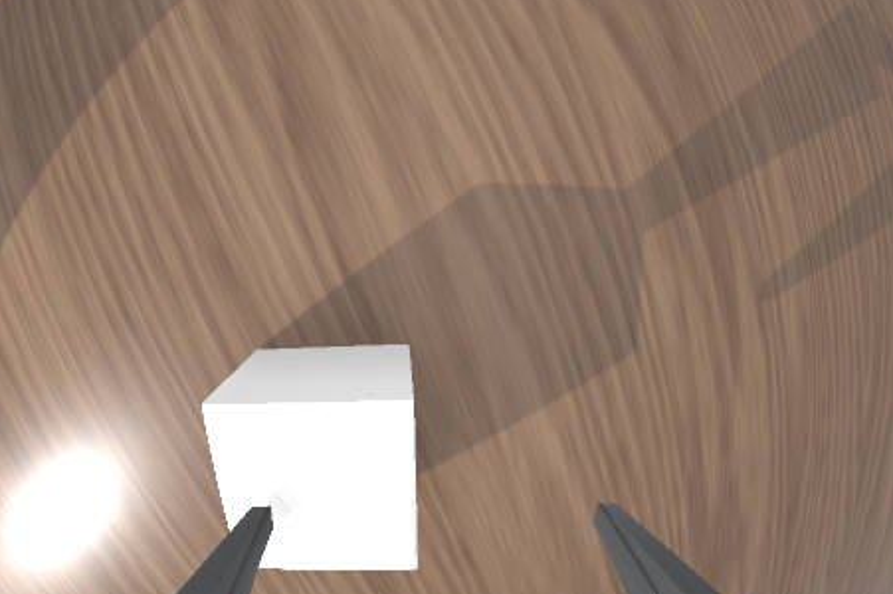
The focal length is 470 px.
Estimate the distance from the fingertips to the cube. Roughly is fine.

The cube is 3 cm away.

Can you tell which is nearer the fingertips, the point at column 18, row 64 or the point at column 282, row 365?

I'd say the point at column 282, row 365.

